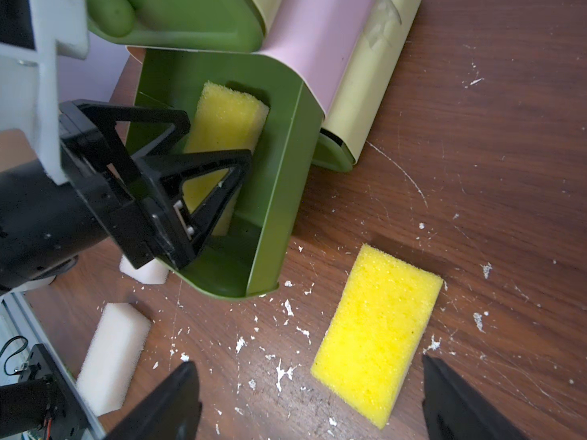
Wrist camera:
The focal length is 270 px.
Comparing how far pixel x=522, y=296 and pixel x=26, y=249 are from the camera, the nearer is pixel x=26, y=249.
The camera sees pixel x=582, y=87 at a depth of 0.212 meters.
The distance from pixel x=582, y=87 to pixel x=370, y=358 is 0.268 meters.
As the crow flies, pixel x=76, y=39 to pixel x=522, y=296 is 0.314 meters.
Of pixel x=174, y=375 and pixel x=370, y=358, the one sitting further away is pixel x=370, y=358.
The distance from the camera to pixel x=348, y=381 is 0.215 meters.
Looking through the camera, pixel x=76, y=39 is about 0.130 meters away.
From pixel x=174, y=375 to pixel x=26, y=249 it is 0.136 meters.
